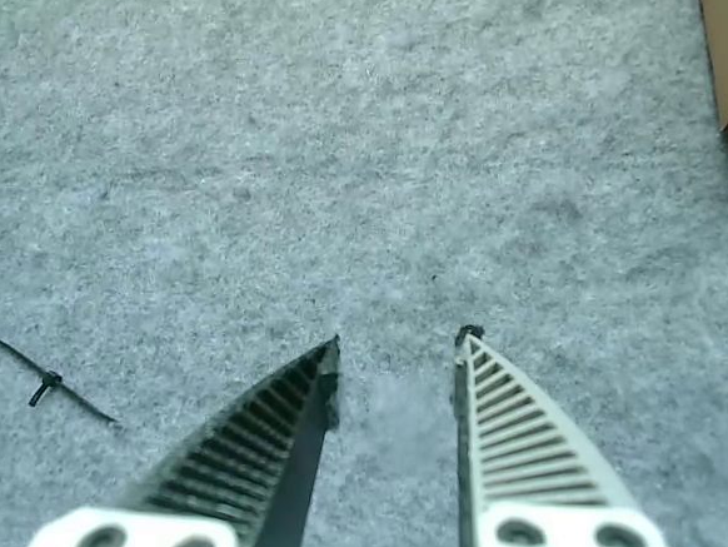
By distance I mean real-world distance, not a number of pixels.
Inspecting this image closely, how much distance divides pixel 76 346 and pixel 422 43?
0.583 ft

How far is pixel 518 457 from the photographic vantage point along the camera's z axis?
9.4 centimetres

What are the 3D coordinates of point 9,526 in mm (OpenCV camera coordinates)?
(-124, 88, 195)

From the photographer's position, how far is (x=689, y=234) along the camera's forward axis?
182mm

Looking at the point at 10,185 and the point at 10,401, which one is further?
the point at 10,185

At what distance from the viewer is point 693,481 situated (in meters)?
0.161

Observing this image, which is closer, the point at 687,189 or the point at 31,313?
the point at 687,189

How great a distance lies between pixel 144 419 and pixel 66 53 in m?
0.179

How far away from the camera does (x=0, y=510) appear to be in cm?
19.7

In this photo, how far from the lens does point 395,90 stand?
22.0 centimetres

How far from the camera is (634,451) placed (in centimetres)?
16.6

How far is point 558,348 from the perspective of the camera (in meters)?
0.179

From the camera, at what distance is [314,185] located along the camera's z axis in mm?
214

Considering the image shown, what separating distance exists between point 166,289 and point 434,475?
4.63 inches

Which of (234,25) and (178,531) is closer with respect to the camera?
(178,531)

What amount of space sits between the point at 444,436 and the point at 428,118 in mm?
115

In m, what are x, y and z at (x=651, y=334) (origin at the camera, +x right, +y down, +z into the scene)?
(0.088, 0.019, 0.175)
